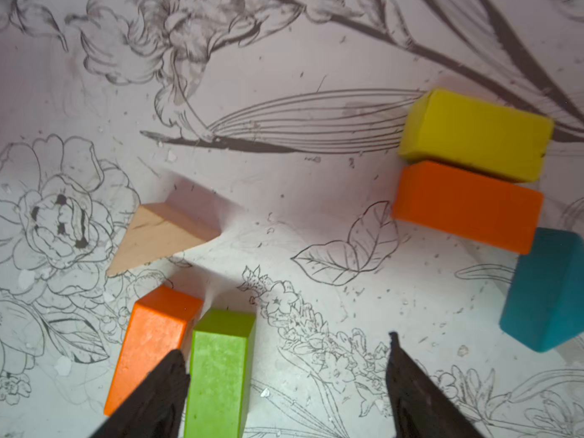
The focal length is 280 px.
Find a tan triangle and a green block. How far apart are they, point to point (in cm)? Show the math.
Tan triangle: pixel (161, 232), depth ≈ 14.7 cm
Green block: pixel (222, 340), depth ≈ 14.6 cm
Gap across the image ≈ 6.1 cm
Depth gap = 14.7 - 14.6 = 0.1 cm
Distance = sqrt(gap across the image^2 + depth gap^2) = sqrt(6.1^2 + 0.1^2) = 6.1 cm
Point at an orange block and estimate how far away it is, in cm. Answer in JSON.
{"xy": [472, 205], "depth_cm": 14.1}
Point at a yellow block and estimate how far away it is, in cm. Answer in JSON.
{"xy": [472, 134], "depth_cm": 14.0}
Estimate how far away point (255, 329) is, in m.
0.17
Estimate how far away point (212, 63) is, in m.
0.17
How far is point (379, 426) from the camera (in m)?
0.17
